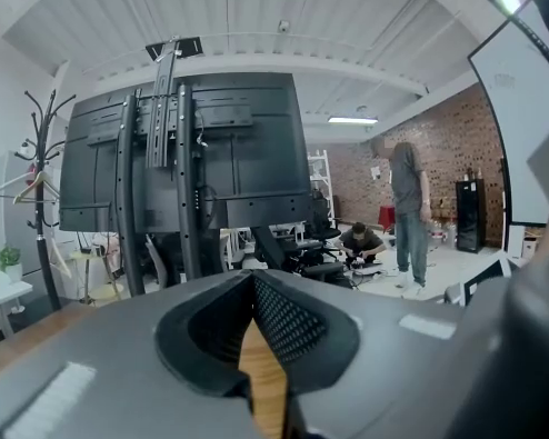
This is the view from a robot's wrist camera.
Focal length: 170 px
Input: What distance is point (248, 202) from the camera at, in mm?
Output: 541 millimeters or so.
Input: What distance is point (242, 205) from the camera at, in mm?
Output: 537 millimeters or so.
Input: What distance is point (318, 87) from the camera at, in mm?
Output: 2241 millimeters or so.
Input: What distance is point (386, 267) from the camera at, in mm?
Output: 2093 millimeters or so.
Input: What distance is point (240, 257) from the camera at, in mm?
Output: 2638 millimeters or so.
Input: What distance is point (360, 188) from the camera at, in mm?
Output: 4216 millimeters or so.
